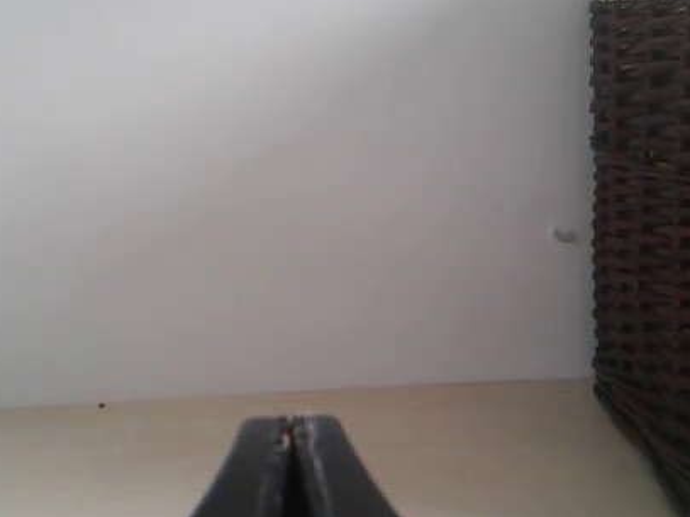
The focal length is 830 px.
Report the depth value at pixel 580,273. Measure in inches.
26.1 inches
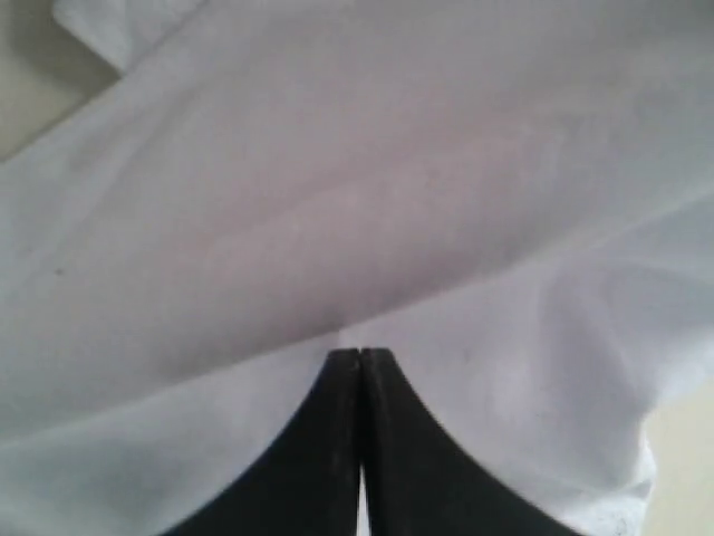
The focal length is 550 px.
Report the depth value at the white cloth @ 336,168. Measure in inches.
5.9 inches
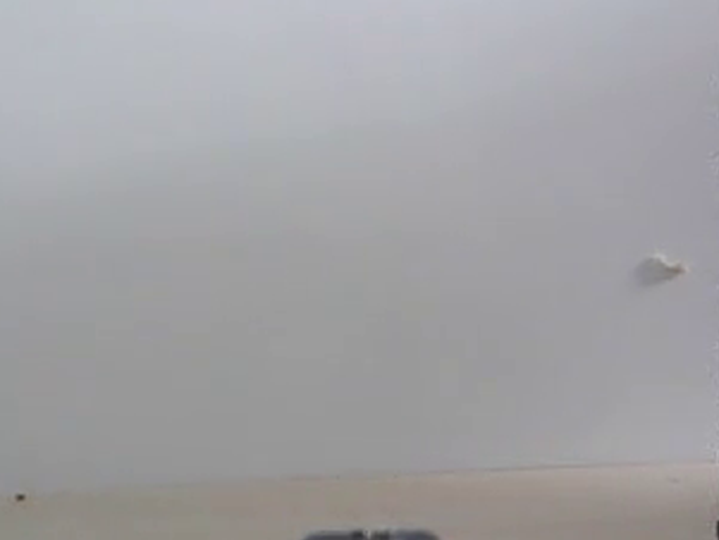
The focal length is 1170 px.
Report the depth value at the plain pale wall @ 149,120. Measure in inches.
25.8 inches
